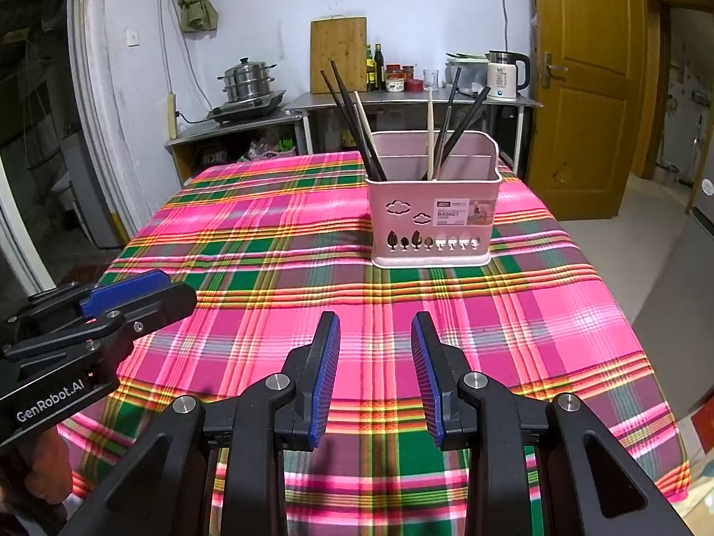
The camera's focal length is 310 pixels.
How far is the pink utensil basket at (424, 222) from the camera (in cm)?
33.7
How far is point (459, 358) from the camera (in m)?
0.090
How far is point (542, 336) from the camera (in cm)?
27.2
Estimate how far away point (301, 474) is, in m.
0.183
